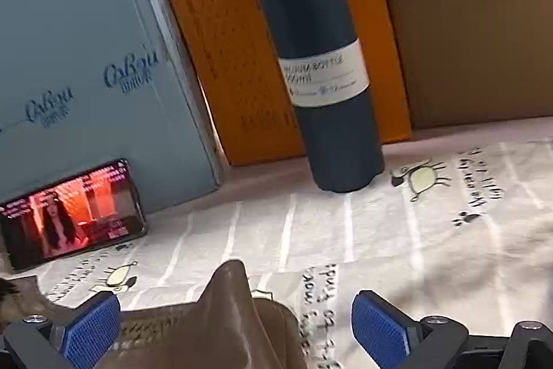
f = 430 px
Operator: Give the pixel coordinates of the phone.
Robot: 72,214
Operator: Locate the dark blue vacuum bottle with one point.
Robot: 318,64
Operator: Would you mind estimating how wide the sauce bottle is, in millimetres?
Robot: I don't see the sauce bottle anywhere in the frame.
